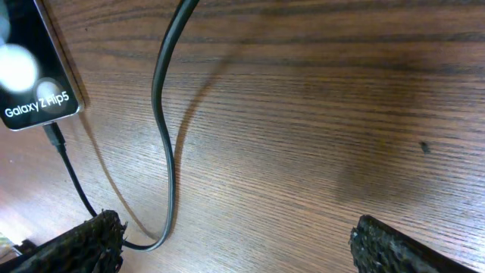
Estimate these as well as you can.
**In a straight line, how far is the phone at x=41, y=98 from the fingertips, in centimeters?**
19.3 centimeters

